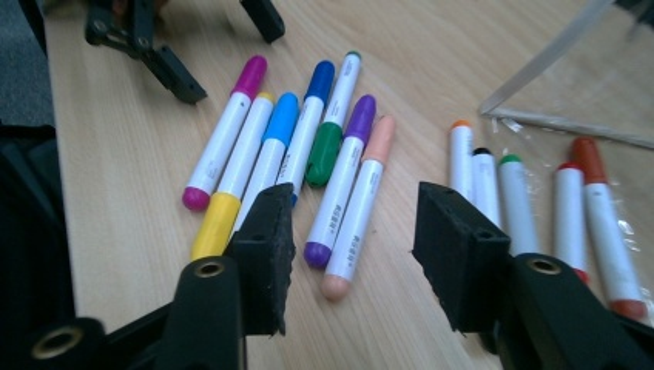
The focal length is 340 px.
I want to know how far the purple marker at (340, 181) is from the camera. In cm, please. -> 20.6
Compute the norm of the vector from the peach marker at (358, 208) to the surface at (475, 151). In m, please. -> 0.105
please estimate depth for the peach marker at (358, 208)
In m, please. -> 0.196
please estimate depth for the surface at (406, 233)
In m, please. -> 0.207
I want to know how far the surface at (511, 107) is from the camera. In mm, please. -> 284
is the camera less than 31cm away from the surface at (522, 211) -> Yes.
